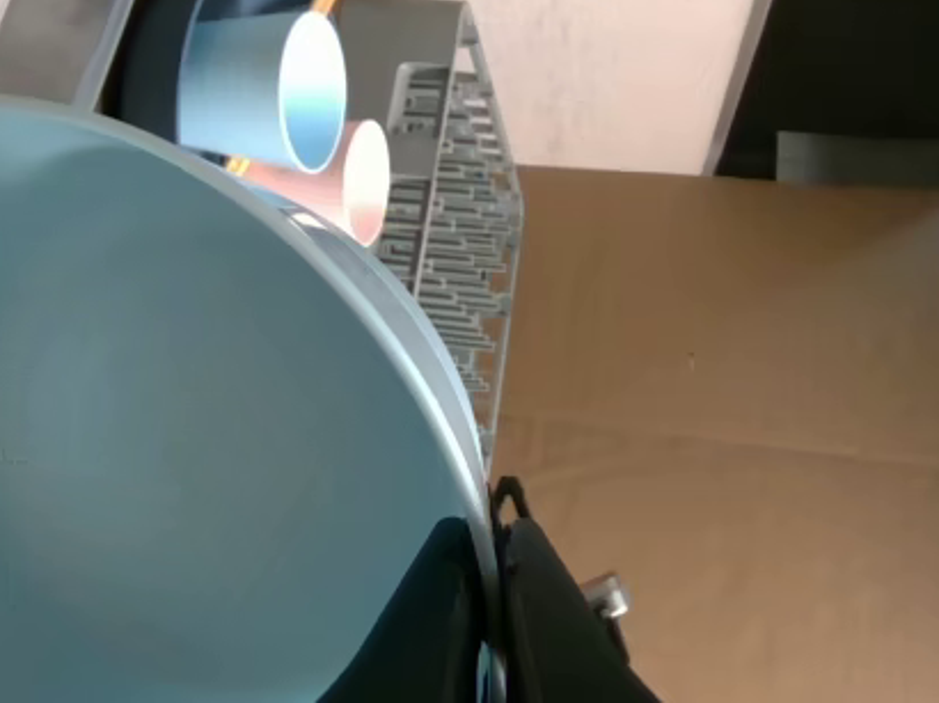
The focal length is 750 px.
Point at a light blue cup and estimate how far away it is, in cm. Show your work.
Location: (262, 74)
Edges: (262, 17), (262, 161)
Apparent size = 161 - 17 = 144 px
Actual size ≈ 6.6 cm
Depth = focal length · actual size / apparent size = 750 · 6.6 / 144 = 34.4 cm
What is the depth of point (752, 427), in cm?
105.2
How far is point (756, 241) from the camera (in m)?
1.12
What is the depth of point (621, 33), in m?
0.86
